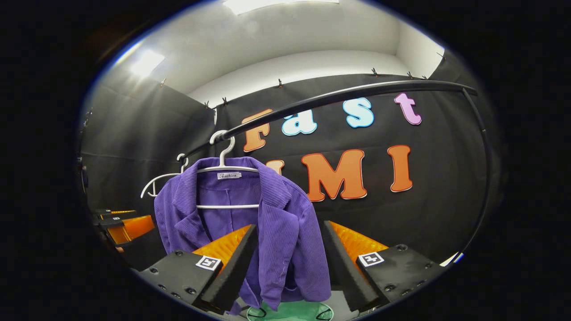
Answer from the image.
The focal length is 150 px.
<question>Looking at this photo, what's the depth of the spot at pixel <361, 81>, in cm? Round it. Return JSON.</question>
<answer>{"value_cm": 78}</answer>
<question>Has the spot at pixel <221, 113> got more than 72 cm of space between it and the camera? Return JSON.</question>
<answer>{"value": true}</answer>
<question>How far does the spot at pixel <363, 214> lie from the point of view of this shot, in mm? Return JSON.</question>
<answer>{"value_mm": 713}</answer>
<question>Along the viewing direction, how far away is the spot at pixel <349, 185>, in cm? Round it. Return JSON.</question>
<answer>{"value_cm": 75}</answer>
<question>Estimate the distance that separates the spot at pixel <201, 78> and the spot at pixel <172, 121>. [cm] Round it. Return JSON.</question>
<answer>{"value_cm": 150}</answer>
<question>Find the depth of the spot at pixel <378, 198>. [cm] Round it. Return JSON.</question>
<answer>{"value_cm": 69}</answer>
